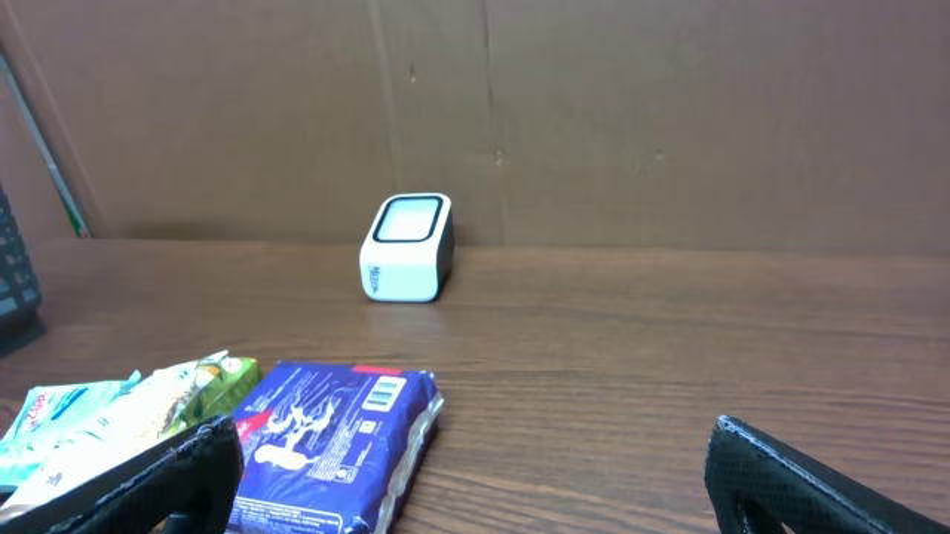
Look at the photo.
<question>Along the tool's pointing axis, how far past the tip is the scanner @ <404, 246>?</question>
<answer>0.414 m</answer>
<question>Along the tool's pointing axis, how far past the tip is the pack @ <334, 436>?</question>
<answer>0.144 m</answer>
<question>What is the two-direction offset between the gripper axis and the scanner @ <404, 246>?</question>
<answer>left 0.075 m, then down 0.130 m</answer>
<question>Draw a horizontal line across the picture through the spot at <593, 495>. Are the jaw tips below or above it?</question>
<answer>above</answer>
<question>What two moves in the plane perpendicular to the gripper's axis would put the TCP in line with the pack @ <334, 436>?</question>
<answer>left 0.081 m, then down 0.140 m</answer>
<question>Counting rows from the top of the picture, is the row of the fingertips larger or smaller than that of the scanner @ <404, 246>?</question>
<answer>larger</answer>
